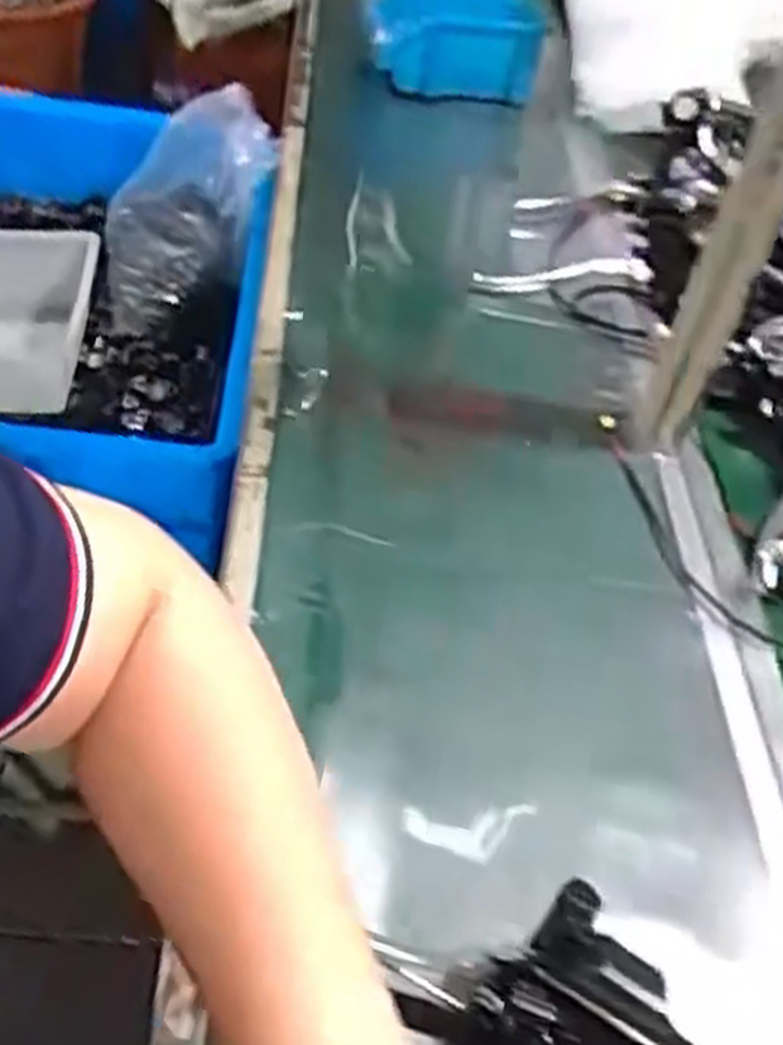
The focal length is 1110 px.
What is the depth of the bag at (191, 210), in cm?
100.7
